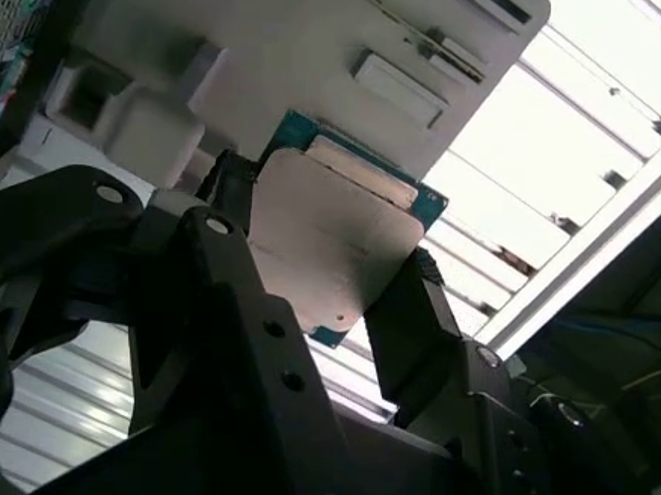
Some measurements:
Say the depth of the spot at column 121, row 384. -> 45.5 centimetres
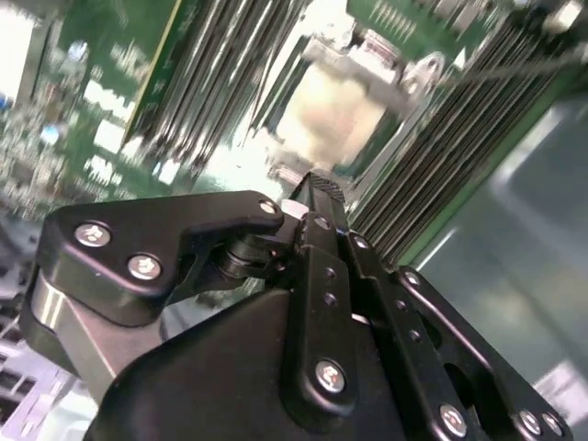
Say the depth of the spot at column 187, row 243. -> 8.9 centimetres
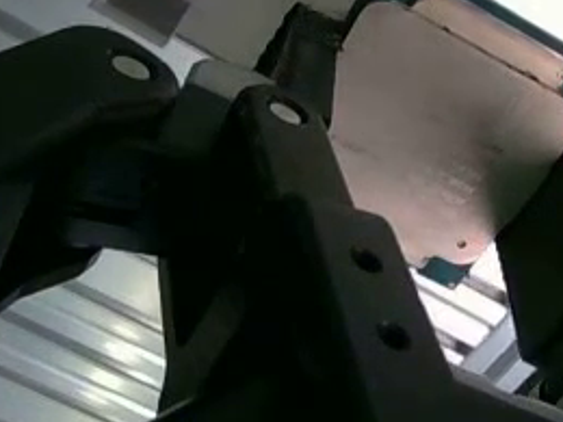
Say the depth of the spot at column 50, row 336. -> 48.8 centimetres
